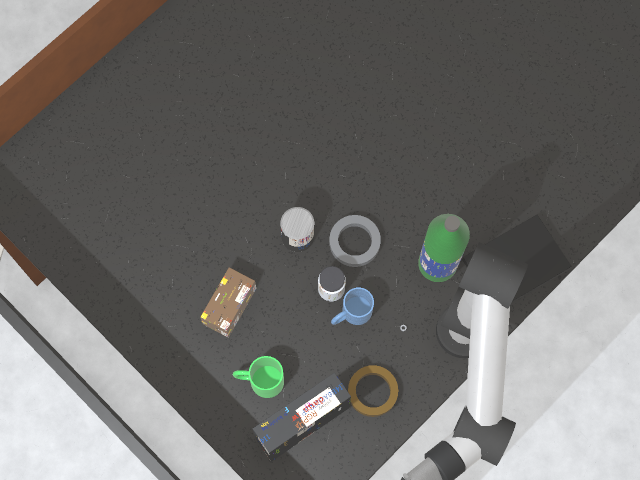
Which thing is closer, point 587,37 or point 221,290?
point 221,290

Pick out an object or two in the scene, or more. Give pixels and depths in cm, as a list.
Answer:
- jar (331, 283): 273.7 cm

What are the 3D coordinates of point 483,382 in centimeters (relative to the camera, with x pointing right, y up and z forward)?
(30.6, -26.7, 237.2)

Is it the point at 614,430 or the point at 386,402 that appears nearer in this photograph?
the point at 386,402

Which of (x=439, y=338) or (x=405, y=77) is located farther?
(x=405, y=77)

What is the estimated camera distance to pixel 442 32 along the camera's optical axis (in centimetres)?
301.0

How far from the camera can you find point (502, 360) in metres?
2.370

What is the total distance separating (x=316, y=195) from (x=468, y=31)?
547 mm

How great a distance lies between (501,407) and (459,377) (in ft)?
1.239

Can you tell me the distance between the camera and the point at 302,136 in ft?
9.626

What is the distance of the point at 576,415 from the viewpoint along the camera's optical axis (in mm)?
3678

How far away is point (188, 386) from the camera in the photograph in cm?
277.0

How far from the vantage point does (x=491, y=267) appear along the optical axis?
231.0cm

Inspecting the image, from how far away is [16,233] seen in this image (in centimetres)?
286.5

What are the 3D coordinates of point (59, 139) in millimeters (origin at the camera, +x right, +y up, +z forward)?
(-602, 232, 2928)

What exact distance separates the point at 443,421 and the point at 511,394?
0.707 feet

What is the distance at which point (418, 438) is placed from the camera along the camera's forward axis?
3.656 m

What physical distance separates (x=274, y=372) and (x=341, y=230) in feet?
1.160
